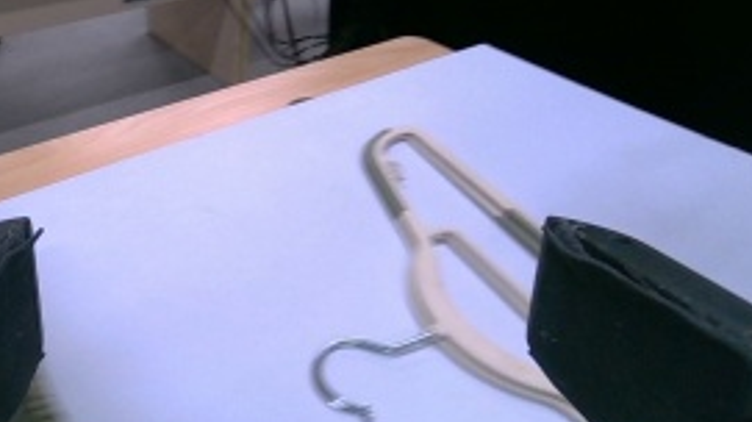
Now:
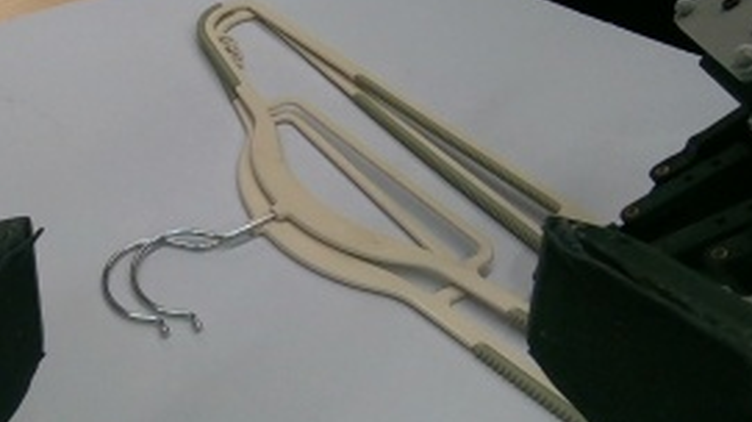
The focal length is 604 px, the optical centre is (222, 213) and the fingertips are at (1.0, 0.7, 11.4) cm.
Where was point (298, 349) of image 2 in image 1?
out of view
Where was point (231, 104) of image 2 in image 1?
[395, 227]
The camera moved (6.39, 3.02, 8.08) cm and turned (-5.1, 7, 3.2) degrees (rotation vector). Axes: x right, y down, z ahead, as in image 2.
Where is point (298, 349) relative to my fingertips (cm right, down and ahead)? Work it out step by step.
Same point in image 1: out of view, so can't triangulate
Estimated depth ≈ 24.4 cm
Right of the camera = (x − centre x) × depth / focal length = (298 − 222) × 24.4 / 604 = 3.1 cm
Down from the camera = (y − centre y) × depth / focal length = (349 − 213) × 24.4 / 604 = 5.5 cm
Offset = (right, down, depth) − fingertips = (3.1, 5.5, 24.4) − (1.0, 0.7, 11.4) = (2.1, 4.8, 13.0) cm
Would the fingertips close on that exact spot? no
